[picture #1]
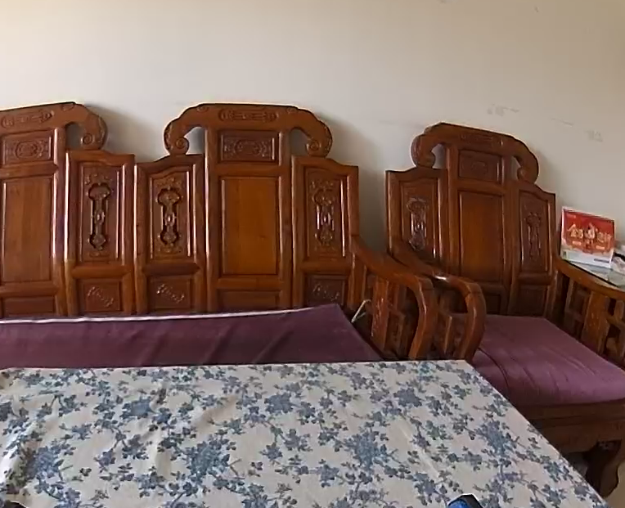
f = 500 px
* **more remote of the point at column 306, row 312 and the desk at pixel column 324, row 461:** the point at column 306, row 312
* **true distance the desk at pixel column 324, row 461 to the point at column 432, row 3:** 1.6 m
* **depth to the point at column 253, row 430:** 0.7 m
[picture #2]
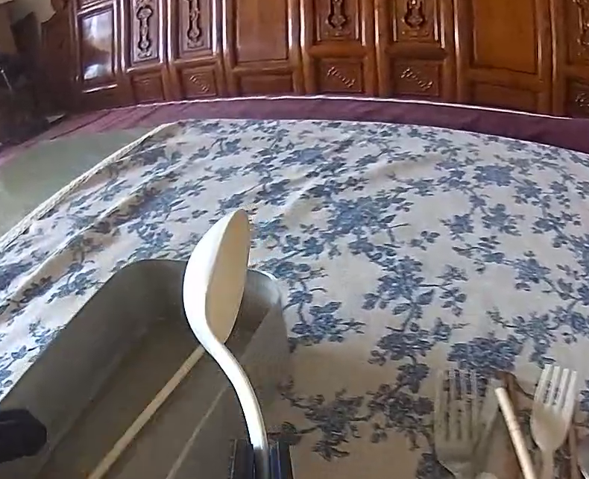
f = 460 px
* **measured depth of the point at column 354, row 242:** 0.4 m
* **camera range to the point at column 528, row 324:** 0.3 m
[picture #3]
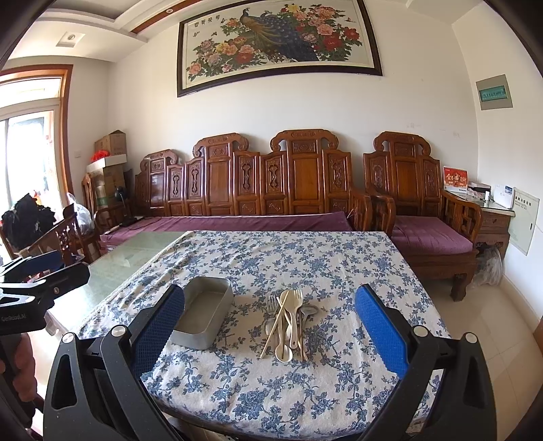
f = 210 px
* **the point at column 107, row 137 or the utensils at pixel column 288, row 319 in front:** the utensils at pixel column 288, row 319
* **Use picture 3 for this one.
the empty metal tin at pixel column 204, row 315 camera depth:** 0.5 m
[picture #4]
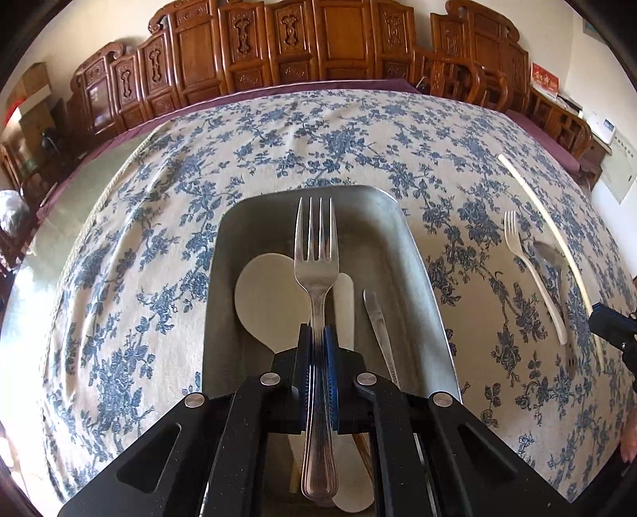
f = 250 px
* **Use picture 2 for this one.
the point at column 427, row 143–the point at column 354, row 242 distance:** 0.3 m
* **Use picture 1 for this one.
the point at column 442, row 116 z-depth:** 1.7 m
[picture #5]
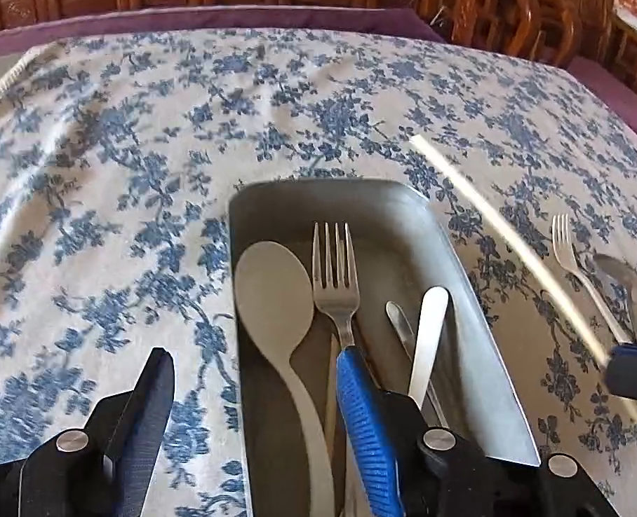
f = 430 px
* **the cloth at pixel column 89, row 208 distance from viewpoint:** 0.3 m
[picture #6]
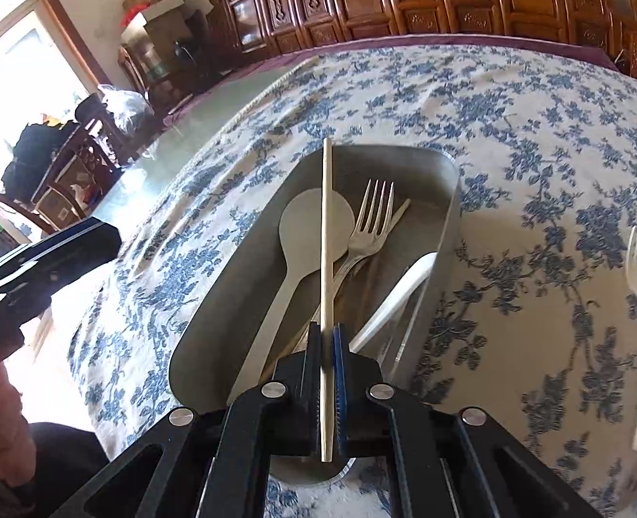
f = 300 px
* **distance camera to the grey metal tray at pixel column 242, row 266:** 0.2 m
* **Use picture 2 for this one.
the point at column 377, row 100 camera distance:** 1.2 m
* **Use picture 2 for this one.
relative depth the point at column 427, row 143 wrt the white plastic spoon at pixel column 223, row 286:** 0.4 m
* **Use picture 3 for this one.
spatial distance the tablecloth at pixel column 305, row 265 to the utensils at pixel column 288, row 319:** 0.3 m
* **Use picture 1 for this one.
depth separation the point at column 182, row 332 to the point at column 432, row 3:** 0.3 m
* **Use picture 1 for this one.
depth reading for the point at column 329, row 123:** 1.7 m
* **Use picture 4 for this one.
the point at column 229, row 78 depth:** 0.8 m
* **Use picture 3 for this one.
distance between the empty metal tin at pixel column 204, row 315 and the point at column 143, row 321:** 0.5 m
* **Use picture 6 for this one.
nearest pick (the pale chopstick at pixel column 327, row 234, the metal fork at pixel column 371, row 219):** the pale chopstick
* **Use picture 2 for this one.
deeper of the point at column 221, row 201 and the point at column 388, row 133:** the point at column 388, row 133
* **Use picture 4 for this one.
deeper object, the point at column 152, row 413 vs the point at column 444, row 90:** the point at column 444, row 90
